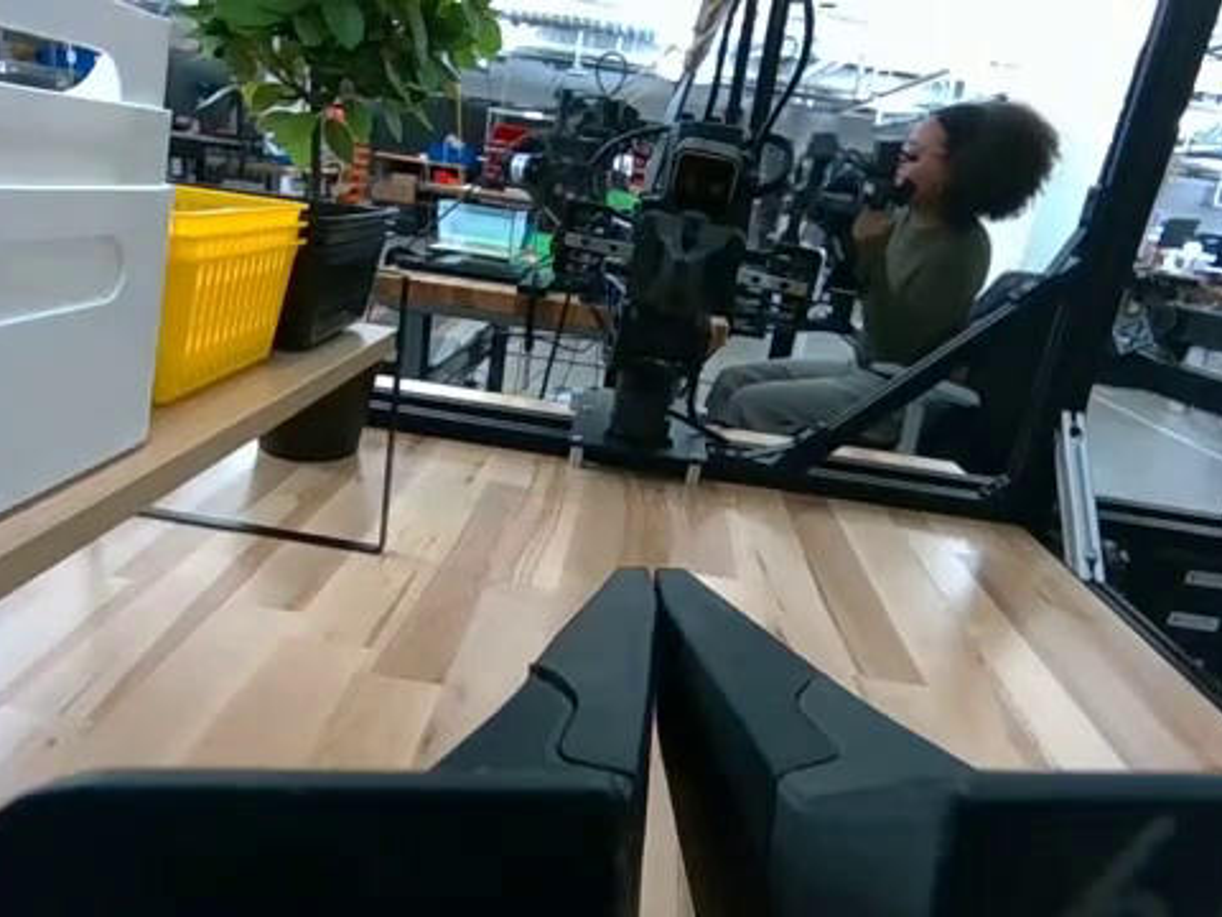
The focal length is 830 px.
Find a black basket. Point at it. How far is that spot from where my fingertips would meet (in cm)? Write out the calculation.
Where the fingertips would meet: at (665, 610), depth: about 11.0 cm
Black basket: at (337, 263), depth: about 40.7 cm
Forward = object depth - fingertip depth = 40.7 - 11.0 = 29.7 cm
Right of the fingertips: about -13.4 cm
Down from the fingertips: about -11.9 cm
Straight-line distance = sqrt(forward^2 + right^2 + down^2) = sqrt(29.7^2 + (-13.4)^2 + (-11.9)^2) = 34.7 cm
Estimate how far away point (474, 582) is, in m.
0.52
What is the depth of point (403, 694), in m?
0.40
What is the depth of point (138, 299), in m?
0.25
